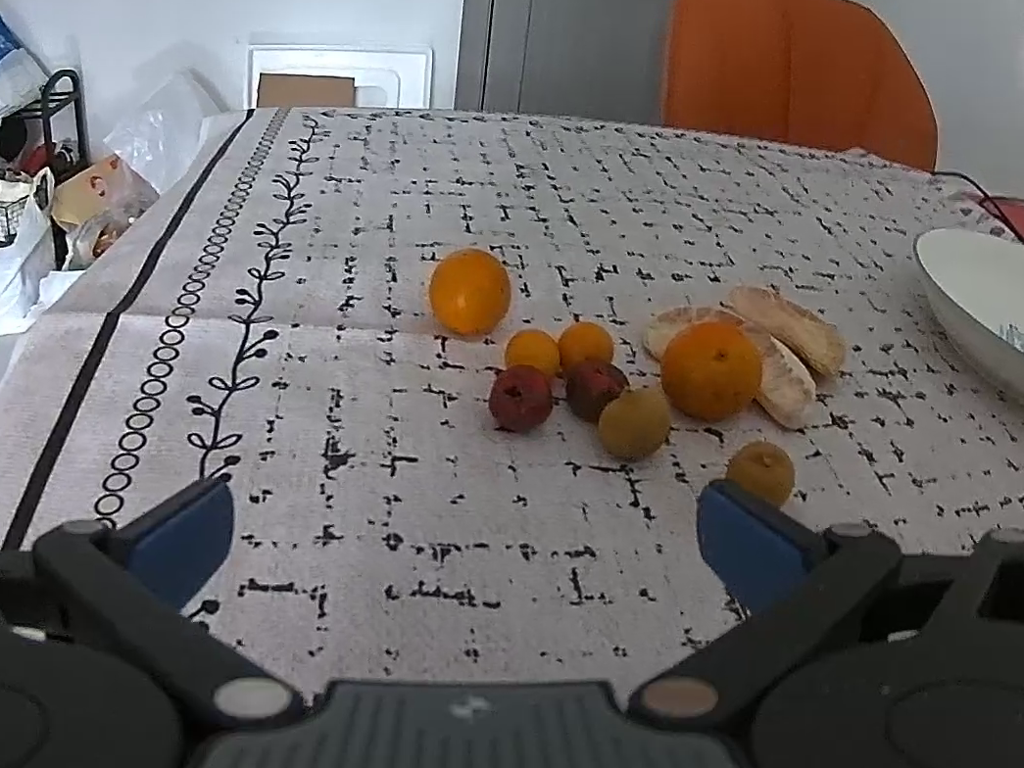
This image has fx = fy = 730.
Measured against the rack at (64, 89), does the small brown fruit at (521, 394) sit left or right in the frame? right
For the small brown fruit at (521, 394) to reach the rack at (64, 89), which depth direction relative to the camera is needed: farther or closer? farther
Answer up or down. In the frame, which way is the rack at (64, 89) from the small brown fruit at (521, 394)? up
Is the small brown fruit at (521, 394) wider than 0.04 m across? no
